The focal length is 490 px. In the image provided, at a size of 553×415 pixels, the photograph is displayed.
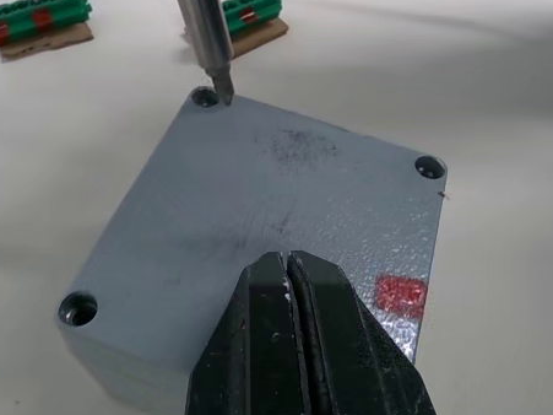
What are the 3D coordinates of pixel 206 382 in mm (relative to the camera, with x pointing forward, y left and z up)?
(62, 9, -23)

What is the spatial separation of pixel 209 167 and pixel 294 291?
5.0cm

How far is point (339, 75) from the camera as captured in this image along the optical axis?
0.235 m

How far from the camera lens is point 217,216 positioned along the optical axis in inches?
4.47

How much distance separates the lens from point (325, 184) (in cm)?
12.4

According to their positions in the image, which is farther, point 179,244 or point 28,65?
point 28,65

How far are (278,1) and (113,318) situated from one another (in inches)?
7.46

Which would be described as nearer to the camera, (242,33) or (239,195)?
(239,195)

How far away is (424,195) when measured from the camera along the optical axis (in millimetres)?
126

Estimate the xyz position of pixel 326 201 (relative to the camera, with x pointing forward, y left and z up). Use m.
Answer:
(0.121, -0.012, 0.001)

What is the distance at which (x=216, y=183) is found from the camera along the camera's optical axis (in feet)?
0.391

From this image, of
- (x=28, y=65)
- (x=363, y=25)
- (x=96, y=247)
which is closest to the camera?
(x=96, y=247)

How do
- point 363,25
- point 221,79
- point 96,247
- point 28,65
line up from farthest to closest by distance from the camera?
point 363,25
point 28,65
point 221,79
point 96,247

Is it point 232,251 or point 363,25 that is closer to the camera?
point 232,251

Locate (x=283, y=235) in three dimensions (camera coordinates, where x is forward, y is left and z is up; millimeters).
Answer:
(113, -1, -6)

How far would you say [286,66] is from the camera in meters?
0.233

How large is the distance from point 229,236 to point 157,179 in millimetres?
24

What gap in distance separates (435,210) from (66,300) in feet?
0.295

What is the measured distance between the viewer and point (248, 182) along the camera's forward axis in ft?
0.396

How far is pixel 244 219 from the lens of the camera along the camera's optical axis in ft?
0.375

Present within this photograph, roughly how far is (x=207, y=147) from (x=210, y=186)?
1.2 cm

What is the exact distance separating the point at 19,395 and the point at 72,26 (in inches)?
6.69

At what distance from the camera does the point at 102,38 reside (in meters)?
0.228
